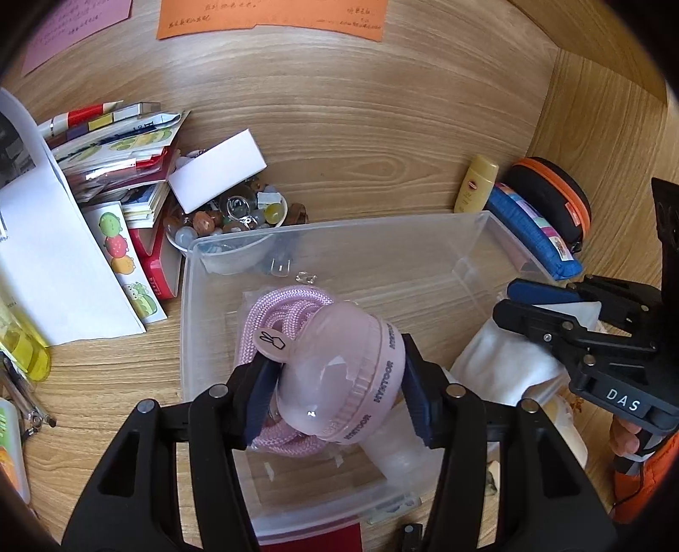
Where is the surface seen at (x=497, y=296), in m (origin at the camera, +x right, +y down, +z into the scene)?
(0.155, 0.021, 0.223)

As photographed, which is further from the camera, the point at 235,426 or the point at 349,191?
the point at 349,191

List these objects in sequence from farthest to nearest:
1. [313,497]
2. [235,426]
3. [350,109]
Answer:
[350,109] > [313,497] > [235,426]

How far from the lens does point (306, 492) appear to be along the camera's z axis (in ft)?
0.376

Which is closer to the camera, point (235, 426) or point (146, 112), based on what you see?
point (235, 426)

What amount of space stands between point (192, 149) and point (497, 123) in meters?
0.393

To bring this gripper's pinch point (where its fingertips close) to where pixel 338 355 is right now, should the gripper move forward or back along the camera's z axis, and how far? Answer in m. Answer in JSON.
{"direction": "back", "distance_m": 0.043}

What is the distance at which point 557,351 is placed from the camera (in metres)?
0.097

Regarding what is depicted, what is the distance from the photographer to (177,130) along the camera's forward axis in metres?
0.123

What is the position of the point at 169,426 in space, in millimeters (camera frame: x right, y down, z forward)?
(-55, 49, 60)

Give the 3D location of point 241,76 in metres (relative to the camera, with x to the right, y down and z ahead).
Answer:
(-0.086, -0.174, 0.168)

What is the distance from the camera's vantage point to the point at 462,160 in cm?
31.7

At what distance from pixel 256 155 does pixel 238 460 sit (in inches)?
8.03

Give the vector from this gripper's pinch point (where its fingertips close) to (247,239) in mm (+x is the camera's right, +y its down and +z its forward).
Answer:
(-59, -57, 28)

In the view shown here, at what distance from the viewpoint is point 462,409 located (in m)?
0.065

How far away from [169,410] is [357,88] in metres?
0.284

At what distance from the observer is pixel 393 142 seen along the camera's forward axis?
27.0 cm

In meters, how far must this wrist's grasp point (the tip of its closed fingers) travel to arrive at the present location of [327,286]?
0.099

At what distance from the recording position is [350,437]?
0.286ft

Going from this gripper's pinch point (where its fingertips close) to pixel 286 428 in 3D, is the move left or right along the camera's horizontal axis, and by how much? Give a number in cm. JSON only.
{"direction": "left", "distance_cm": 2.7}

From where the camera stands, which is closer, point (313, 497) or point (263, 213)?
point (313, 497)

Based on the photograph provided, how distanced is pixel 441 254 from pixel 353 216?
0.426 ft

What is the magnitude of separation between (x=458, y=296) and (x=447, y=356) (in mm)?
74

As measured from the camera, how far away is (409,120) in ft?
0.831

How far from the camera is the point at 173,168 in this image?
156mm

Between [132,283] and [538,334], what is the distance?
0.858 feet

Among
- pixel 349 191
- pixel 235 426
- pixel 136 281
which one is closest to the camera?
pixel 235 426
